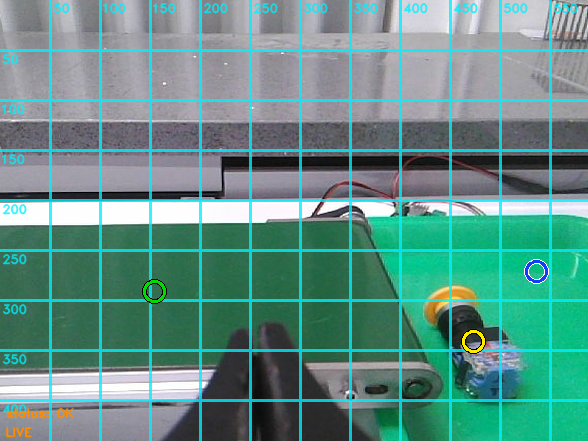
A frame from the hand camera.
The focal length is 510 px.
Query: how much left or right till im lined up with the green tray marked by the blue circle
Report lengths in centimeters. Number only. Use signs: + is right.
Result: 24.4
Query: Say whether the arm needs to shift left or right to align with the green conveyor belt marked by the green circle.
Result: left
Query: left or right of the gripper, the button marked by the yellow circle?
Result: right
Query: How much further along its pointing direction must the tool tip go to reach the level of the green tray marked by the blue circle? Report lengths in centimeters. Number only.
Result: 31.4
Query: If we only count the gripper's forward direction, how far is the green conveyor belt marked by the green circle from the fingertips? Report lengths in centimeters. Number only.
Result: 18.3
